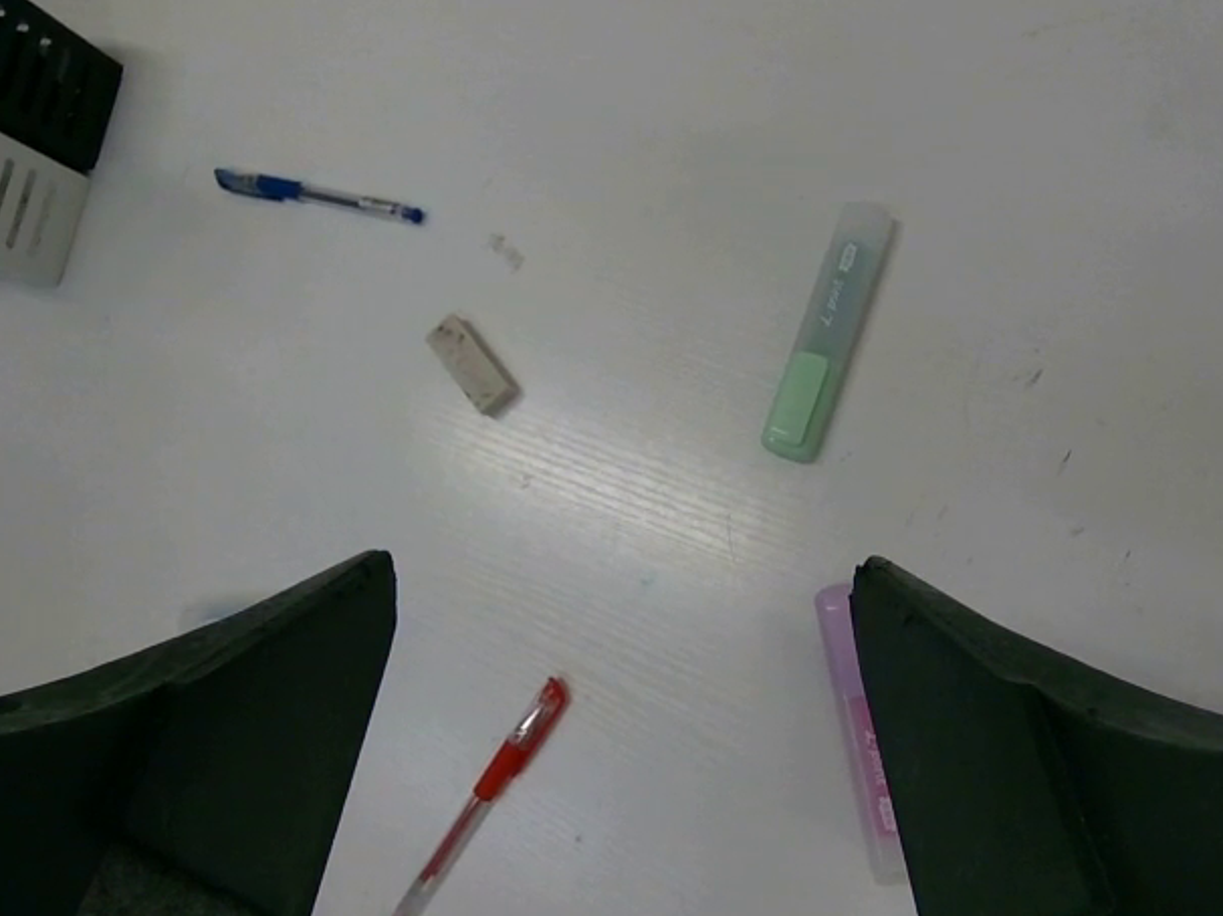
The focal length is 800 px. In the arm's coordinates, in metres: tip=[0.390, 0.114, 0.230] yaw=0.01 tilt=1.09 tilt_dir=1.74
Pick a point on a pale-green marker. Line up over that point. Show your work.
Pale-green marker: pixel (856, 255)
Going straight down, the gripper lands at: (782, 602)
Offset right in the image ≈ 0.039 m
Offset up in the image ≈ 0.150 m
Image right, in the arm's axes = (cos(yaw), sin(yaw)) = (cos(0.01), sin(0.01)) = (1.000, 0.010)
Image up, in the arm's axes = (-sin(yaw), cos(yaw)) = (-0.010, 1.000)
Move = offset right * image right + offset up * image up = 0.039 * (1.000, 0.010) + 0.150 * (-0.010, 1.000) = (0.037, 0.150) m
Goal = tip + move = (0.390, 0.114) + (0.037, 0.150) = (0.427, 0.264) m
Distance to move = sqrt(0.037^2 + 0.150^2) = 0.154 m
Lined up before the move (within 0.02 m)? 0.154 >= 0.02, so no
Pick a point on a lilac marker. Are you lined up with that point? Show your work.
Lilac marker: pixel (832, 602)
Going straight down, the gripper lands at: (782, 602)
Offset right in the image ≈ 0.023 m
Offset up in the image ≈ 0.000 m
Image right, in the arm's axes = (cos(yaw), sin(yaw)) = (cos(0.01), sin(0.01)) = (1.000, 0.010)
Image up, in the arm's axes = (-sin(yaw), cos(yaw)) = (-0.010, 1.000)
Move = offset right * image right + offset up * image up = 0.023 * (1.000, 0.010) + 0.000 * (-0.010, 1.000) = (0.023, 0.000) m
Goal = tip + move = (0.390, 0.114) + (0.023, 0.000) = (0.413, 0.114) m
Distance to move = sqrt(0.023^2 + 0.000^2) = 0.023 m
Lined up (within 0.02 m)? 0.023 >= 0.02, so no
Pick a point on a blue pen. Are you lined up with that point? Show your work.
Blue pen: pixel (255, 184)
Going straight down, the gripper lands at: (782, 602)
Offset right in the image ≈ -0.298 m
Offset up in the image ≈ 0.243 m
Image right, in the arm's axes = (cos(yaw), sin(yaw)) = (cos(0.01), sin(0.01)) = (1.000, 0.010)
Image up, in the arm's axes = (-sin(yaw), cos(yaw)) = (-0.010, 1.000)
Move = offset right * image right + offset up * image up = -0.298 * (1.000, 0.010) + 0.243 * (-0.010, 1.000) = (-0.300, 0.240) m
Goal = tip + move = (0.390, 0.114) + (-0.300, 0.240) = (0.090, 0.354) m
Distance to move = sqrt((-0.300)^2 + 0.240^2) = 0.384 m
Lined up (within 0.02 m)? 0.384 >= 0.02, so no
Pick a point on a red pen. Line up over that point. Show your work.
Red pen: pixel (549, 703)
Going straight down, the gripper lands at: (782, 602)
Offset right in the image ≈ -0.107 m
Offset up in the image ≈ -0.045 m
Image right, in the arm's axes = (cos(yaw), sin(yaw)) = (cos(0.01), sin(0.01)) = (1.000, 0.010)
Image up, in the arm's axes = (-sin(yaw), cos(yaw)) = (-0.010, 1.000)
Move = offset right * image right + offset up * image up = -0.107 * (1.000, 0.010) + (-0.045) * (-0.010, 1.000) = (-0.107, -0.046) m
Goal = tip + move = (0.390, 0.114) + (-0.107, -0.046) = (0.283, 0.068) m
Distance to move = sqrt((-0.107)^2 + (-0.046)^2) = 0.116 m
Lined up before the move (within 0.02 m)? 0.116 >= 0.02, so no
